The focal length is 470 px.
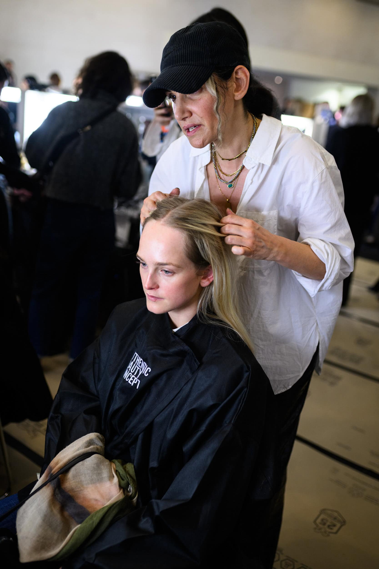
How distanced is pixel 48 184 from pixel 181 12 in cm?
633

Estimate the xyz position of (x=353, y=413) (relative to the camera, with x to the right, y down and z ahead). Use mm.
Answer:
(868, 682, 2502)

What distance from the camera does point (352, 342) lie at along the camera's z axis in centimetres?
341

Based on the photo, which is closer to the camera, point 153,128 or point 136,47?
point 153,128

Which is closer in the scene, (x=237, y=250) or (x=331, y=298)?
(x=237, y=250)

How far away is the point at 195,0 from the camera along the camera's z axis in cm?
733

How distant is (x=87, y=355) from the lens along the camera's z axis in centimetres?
124

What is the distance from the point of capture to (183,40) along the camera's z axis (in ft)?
3.19

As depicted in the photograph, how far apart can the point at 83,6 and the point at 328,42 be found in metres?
4.22

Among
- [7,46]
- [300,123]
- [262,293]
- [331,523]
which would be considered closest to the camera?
[262,293]

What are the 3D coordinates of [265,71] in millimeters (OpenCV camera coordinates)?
(1313, -3656, 8133)

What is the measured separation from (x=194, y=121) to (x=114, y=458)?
2.58 ft

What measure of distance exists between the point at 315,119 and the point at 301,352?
609cm

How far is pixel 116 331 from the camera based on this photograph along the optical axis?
122cm

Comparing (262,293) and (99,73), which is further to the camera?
(99,73)

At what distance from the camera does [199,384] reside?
3.42ft

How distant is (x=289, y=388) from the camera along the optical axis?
1.23m

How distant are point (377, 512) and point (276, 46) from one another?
7778 millimetres

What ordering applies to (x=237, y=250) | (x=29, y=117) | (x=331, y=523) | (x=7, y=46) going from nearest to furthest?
(x=237, y=250) < (x=331, y=523) < (x=29, y=117) < (x=7, y=46)

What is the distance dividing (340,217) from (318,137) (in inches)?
129

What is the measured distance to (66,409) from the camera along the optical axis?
45.7 inches

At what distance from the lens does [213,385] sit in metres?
1.02

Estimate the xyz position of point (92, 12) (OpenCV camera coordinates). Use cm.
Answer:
(-140, -391, 681)
